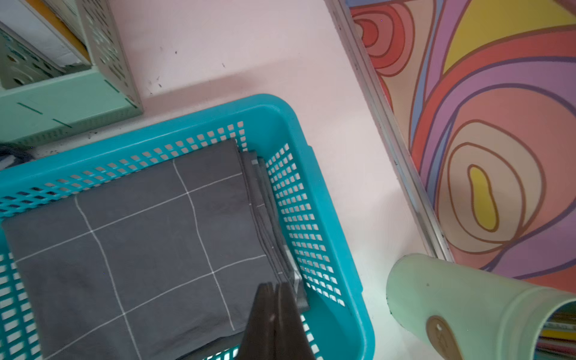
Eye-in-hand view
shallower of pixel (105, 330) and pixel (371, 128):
pixel (105, 330)
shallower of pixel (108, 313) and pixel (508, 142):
pixel (108, 313)
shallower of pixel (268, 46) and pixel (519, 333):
pixel (519, 333)
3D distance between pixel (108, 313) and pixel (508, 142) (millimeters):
482
